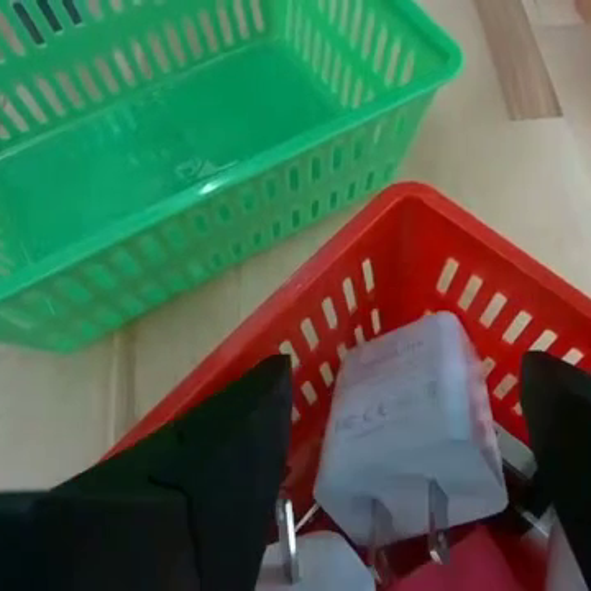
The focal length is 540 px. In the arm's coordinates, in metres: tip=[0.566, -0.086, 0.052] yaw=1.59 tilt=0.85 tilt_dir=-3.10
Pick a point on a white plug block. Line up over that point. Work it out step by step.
White plug block: pixel (411, 417)
Where the gripper would land: (420, 401)
Offset right in the picture ~ -0.002 m
Offset up in the picture ~ -0.003 m
Picture right, in the arm's axes = (cos(yaw), sin(yaw)) = (cos(1.59), sin(1.59)) = (-0.019, 1.000)
Picture up, in the arm's axes = (-sin(yaw), cos(yaw)) = (-1.000, -0.019)
Move = offset right * picture right + offset up * picture up = -0.002 * (-0.019, 1.000) + (-0.003) * (-1.000, -0.019) = (0.003, -0.002) m
New position = tip + move = (0.566, -0.086) + (0.003, -0.002) = (0.569, -0.088) m
Distance to move = sqrt(0.003**2 + (-0.002)**2) = 0.004 m
Lined up before moving (within 0.02 m)? 0.004 < 0.02, so yes
